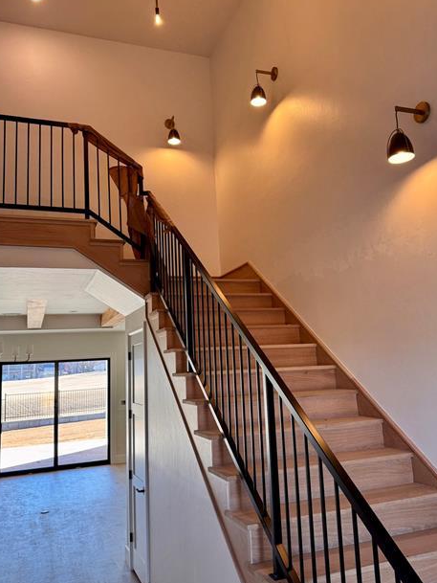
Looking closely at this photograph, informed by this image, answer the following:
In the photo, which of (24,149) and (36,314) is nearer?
(24,149)

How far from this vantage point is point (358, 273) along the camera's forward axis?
3453 millimetres

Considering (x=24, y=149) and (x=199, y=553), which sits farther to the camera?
(x=24, y=149)

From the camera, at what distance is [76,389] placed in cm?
1023

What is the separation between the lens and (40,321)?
8.28 metres

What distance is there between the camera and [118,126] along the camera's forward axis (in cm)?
620

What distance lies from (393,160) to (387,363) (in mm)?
1314

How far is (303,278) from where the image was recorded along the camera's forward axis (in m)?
4.22

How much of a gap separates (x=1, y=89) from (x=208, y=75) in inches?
108

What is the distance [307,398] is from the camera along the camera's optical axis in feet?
10.7

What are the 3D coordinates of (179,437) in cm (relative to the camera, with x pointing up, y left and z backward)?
(-101, 27, -332)

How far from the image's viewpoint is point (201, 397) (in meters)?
3.06

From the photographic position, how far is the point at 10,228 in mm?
3846

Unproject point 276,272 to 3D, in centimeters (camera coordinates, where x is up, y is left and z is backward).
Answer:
(19, -59, -473)

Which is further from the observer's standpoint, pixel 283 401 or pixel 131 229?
pixel 131 229

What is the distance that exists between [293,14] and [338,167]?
5.94 ft

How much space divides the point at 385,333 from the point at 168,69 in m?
5.10

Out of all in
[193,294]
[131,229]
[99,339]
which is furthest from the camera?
[99,339]

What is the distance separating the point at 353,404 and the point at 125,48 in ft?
18.1

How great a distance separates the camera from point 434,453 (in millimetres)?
2736

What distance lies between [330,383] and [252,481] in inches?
56.4

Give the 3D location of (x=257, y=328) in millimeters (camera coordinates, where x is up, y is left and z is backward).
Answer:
(-322, -341, -4084)

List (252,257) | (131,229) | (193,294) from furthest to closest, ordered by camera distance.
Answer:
(252,257) > (131,229) > (193,294)
